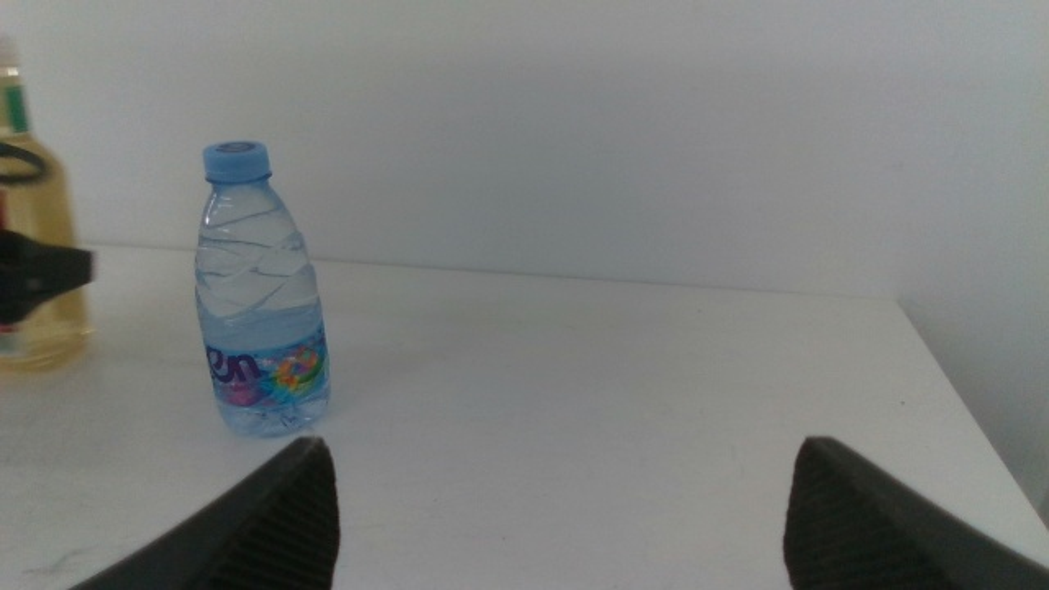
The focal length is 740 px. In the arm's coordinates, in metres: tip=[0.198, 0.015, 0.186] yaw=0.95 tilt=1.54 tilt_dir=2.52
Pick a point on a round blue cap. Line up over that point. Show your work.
Round blue cap: at (235, 158)
Where the gripper would land: below the image
Offset right in the image ~ -0.153 m
Offset up in the image ~ 0.280 m
Image right, in the arm's axes = (cos(yaw), sin(yaw)) = (cos(0.95), sin(0.95)) = (0.582, 0.813)
Image up, in the arm's axes = (-sin(yaw), cos(yaw)) = (-0.813, 0.582)
Move = offset right * image right + offset up * image up = -0.153 * (0.582, 0.813) + 0.280 * (-0.813, 0.582) = (-0.317, 0.039) m
Goal = tip + move = (0.198, 0.015) + (-0.317, 0.039) = (-0.119, 0.054) m
Distance to move = sqrt((-0.317)**2 + 0.039**2) = 0.319 m
Lined up already (within 0.02 m)? 0.319 >= 0.02, so no
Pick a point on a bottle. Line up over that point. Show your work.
Bottle: at (256, 277)
Where the gripper would land: below the image
Offset right in the image ~ -0.148 m
Offset up in the image ~ 0.273 m
Image right, in the arm's axes = (cos(yaw), sin(yaw)) = (cos(0.95), sin(0.95)) = (0.582, 0.813)
Image up, in the arm's axes = (-sin(yaw), cos(yaw)) = (-0.813, 0.582)
Move = offset right * image right + offset up * image up = -0.148 * (0.582, 0.813) + 0.273 * (-0.813, 0.582) = (-0.308, 0.039) m
Goal = tip + move = (0.198, 0.015) + (-0.308, 0.039) = (-0.110, 0.054) m
Distance to move = sqrt((-0.308)**2 + 0.039**2) = 0.310 m
Lined up already (within 0.02 m)? 0.310 >= 0.02, so no
